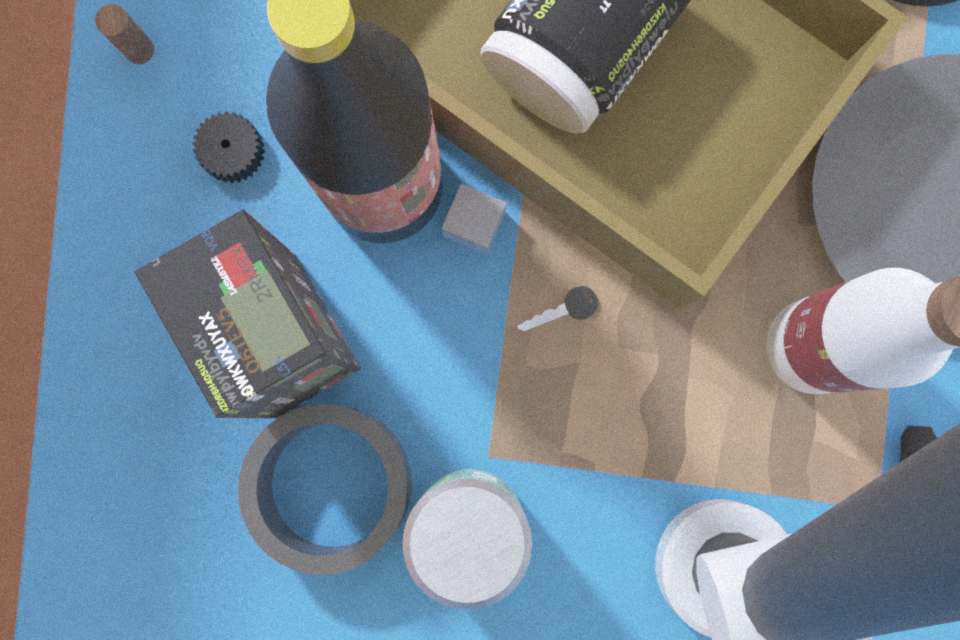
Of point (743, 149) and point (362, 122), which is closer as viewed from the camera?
point (362, 122)

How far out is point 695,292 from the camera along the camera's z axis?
2.056ft

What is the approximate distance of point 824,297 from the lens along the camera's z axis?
59.8cm

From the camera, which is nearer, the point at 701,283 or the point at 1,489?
the point at 701,283

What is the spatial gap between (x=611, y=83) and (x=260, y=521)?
32.3 centimetres

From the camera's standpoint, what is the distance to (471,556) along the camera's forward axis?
1.846ft

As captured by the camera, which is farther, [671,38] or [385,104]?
[671,38]

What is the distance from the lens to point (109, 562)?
683mm

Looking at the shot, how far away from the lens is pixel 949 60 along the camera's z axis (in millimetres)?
690

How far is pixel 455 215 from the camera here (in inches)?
26.46

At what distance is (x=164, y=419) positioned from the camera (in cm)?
69.1

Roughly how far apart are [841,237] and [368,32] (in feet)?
1.123

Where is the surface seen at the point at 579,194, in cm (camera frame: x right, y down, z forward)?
(5.6, -7.1, 62.7)

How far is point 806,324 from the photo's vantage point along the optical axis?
0.609 meters

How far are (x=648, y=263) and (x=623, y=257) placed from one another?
1.28 inches

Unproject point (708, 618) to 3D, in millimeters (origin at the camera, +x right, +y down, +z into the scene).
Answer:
(115, 151, 561)

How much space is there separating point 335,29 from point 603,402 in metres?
0.352
